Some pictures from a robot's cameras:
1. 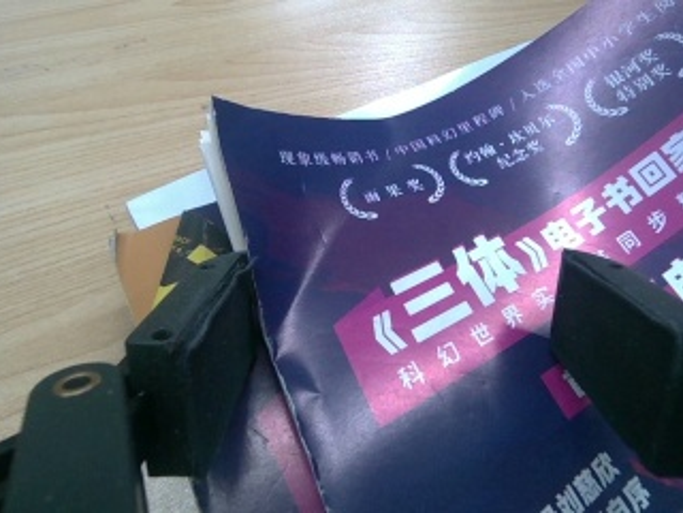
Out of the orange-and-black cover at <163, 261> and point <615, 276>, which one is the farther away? The orange-and-black cover at <163, 261>
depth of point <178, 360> ~6.4 centimetres
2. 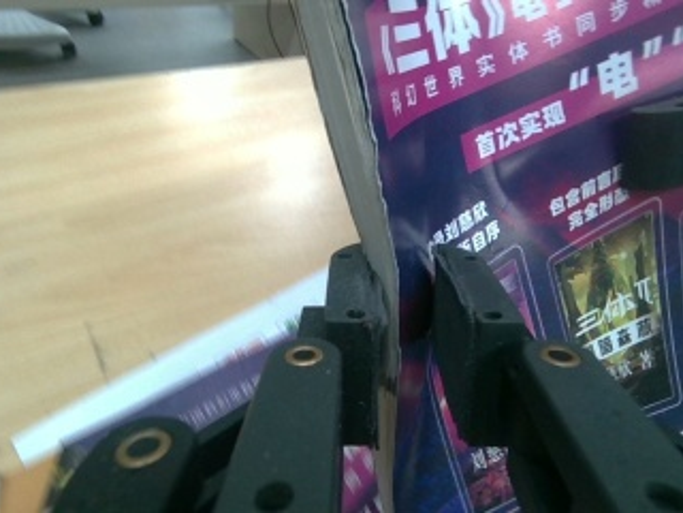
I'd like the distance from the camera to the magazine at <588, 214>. ~12.3 centimetres
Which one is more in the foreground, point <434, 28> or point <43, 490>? Point <434, 28>
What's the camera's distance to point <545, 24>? ~11.5 centimetres
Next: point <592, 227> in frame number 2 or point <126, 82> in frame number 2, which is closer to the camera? Point <592, 227> in frame number 2
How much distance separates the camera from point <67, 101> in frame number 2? ~37.3 centimetres
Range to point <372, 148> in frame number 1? ~11.7 centimetres
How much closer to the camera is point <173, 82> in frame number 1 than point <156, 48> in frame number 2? 157.3 centimetres
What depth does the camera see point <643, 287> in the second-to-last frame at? ~7.2 centimetres
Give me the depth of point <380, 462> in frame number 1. ~7.8 centimetres
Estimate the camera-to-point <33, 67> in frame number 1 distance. ~19.9 centimetres
